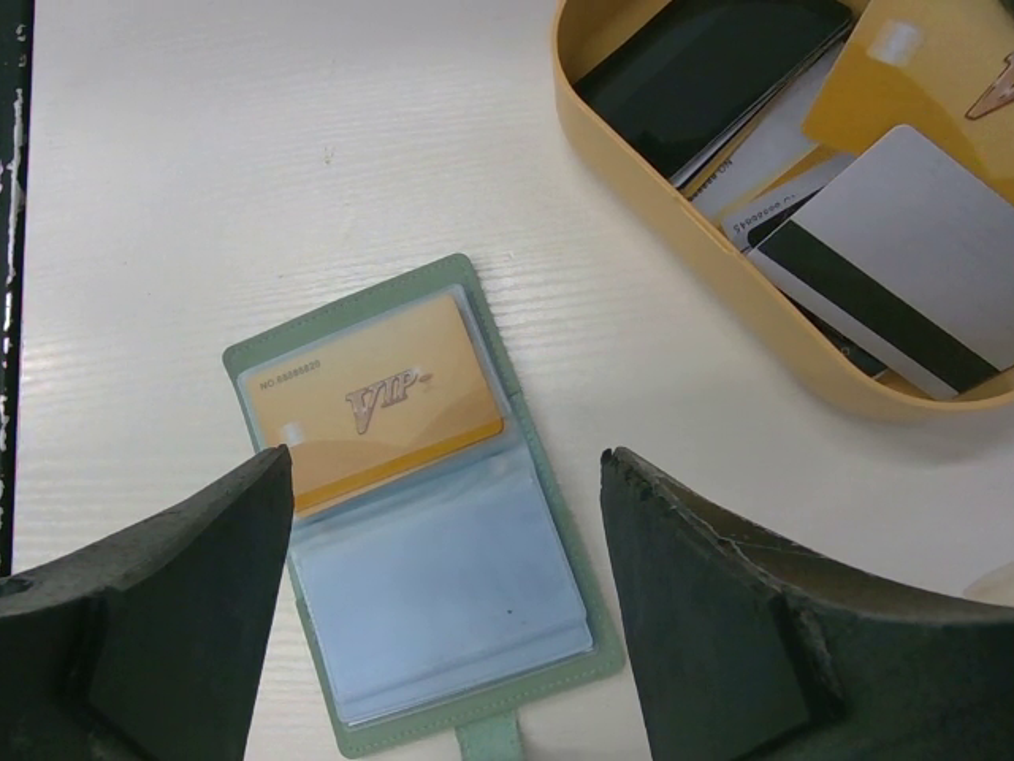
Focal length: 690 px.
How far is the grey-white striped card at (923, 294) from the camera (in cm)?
21.6
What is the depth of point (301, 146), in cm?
28.7
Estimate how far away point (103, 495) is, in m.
0.276
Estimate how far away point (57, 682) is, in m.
0.061
